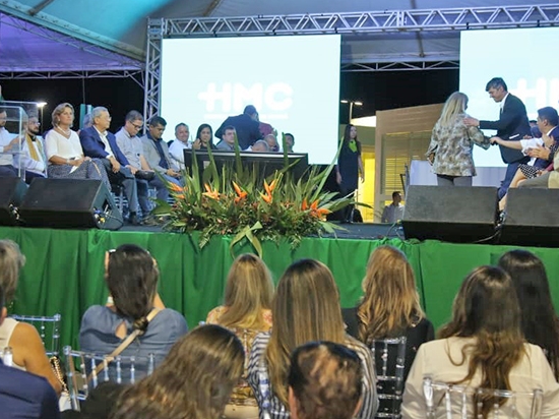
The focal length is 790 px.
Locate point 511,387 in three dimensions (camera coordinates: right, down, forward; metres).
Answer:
(0.68, 0.52, 2.37)

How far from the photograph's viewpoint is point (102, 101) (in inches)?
657

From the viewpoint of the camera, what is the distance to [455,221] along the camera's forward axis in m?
4.73

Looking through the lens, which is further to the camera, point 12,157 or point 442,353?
point 12,157

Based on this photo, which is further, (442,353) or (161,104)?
(161,104)

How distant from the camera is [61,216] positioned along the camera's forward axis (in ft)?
17.4

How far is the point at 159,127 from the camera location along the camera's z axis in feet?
26.5

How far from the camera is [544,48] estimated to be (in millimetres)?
9910

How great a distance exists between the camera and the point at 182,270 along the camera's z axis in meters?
5.07

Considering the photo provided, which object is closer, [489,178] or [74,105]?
[489,178]

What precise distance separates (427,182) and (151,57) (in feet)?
14.4

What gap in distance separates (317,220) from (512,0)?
23.0 ft

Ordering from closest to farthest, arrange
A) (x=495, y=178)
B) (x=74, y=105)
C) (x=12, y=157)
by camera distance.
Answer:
(x=12, y=157), (x=495, y=178), (x=74, y=105)

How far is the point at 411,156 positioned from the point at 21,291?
8.13 m

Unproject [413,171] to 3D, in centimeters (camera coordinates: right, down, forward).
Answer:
(190, -54, 1138)

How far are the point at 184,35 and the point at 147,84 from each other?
89 cm

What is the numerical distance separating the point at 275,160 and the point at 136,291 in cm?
306

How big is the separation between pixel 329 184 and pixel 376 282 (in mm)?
6157

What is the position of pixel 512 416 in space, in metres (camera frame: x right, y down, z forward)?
(0.65, 0.57, 2.25)

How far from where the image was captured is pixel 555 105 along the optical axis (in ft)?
31.8

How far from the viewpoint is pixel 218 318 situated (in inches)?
123

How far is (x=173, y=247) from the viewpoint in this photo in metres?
5.09

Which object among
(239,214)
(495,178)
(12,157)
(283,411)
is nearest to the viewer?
(283,411)
